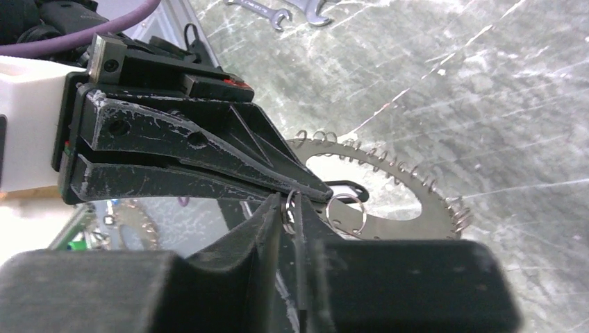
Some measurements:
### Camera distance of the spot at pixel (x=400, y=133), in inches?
Looks like 14.0 inches.

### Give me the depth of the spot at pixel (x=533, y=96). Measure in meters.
Approximately 0.289 meters.

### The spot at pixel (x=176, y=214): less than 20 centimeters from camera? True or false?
false

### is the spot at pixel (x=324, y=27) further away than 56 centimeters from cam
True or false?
false

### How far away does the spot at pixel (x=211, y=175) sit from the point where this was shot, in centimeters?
About 15.6 centimeters.

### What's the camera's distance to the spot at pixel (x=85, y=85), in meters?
The camera is 0.122 meters from the spot at pixel (x=85, y=85).

